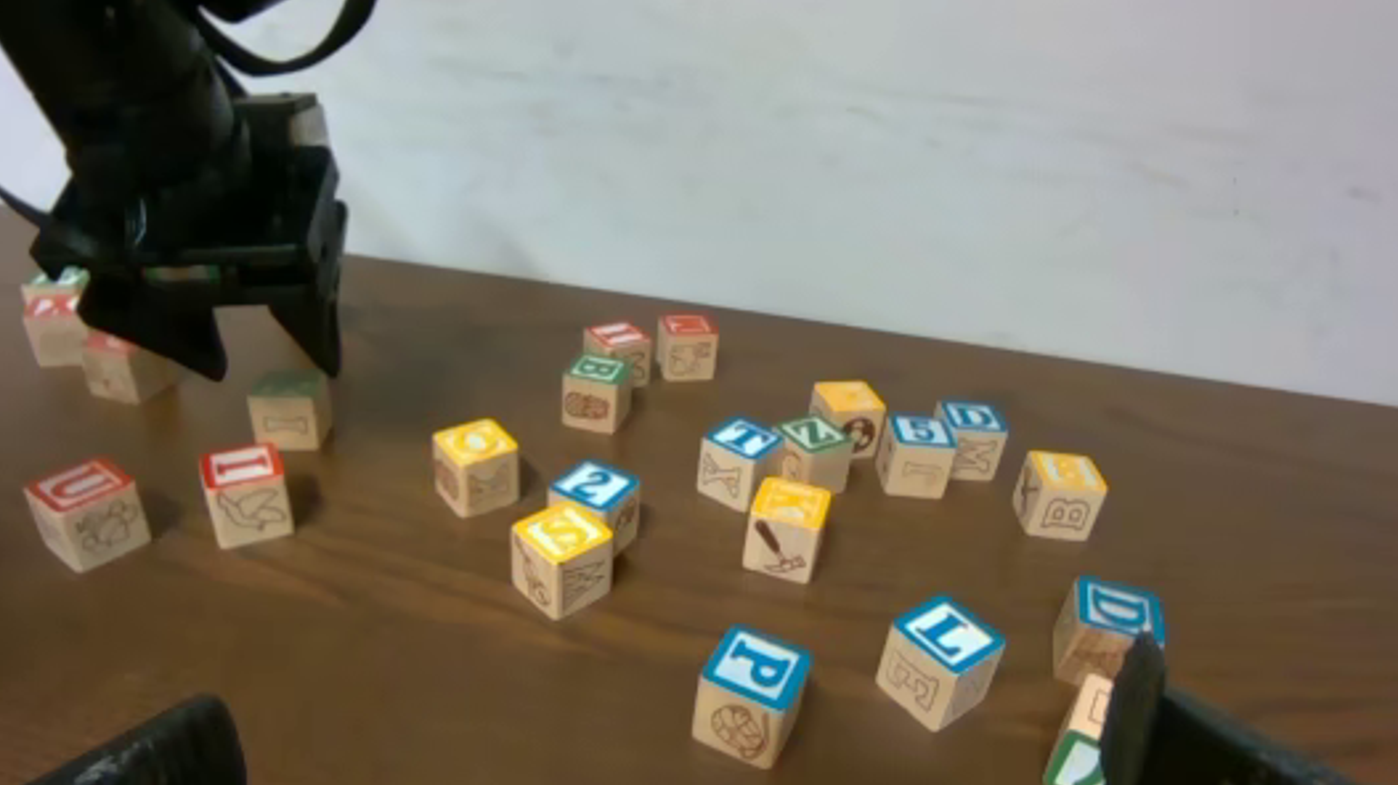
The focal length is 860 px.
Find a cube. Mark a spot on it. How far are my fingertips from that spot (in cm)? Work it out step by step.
Where the fingertips would meet: at (666, 776), depth ≈ 9.5 cm
Cube: at (945, 648), depth ≈ 30.2 cm
Forward = object depth - fingertip depth = 30.2 - 9.5 = 20.7 cm
Right of the fingertips ≈ 9.8 cm
Down from the fingertips ≈ 3.1 cm
Total distance = √(forward² + right² + down²) = √(20.7² + 9.8² + 3.1²) = 23.1 cm
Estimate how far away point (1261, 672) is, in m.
0.351
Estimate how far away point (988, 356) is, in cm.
58.7
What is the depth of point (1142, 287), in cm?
56.5
